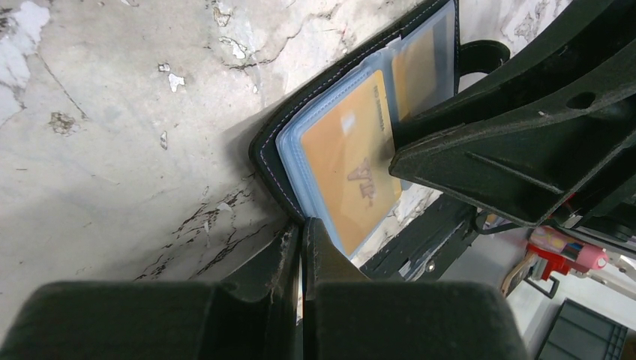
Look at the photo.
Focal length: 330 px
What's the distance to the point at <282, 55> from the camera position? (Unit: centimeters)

11.9

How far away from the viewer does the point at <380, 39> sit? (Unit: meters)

0.147

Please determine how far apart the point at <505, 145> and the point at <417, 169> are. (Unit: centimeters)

4.0

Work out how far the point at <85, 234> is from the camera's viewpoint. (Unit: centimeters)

9.3

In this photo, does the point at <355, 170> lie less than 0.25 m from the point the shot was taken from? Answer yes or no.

Yes

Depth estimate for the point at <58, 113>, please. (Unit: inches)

3.1

